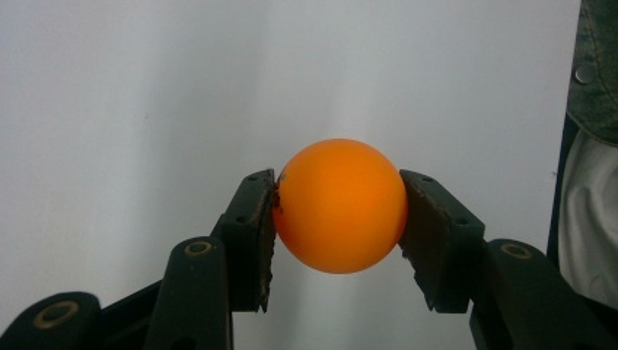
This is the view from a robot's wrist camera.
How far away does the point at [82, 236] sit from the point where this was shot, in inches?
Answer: It's about 8.3 in away.
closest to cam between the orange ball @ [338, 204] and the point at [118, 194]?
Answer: The orange ball @ [338, 204] is nearer the lens.
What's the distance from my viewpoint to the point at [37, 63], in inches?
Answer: I'd estimate 8.3 in.
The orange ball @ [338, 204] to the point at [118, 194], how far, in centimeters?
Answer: It comes to 19.2 cm.
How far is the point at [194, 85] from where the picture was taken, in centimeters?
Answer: 20.4 cm.
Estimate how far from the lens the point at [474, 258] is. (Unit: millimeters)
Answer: About 65 mm.
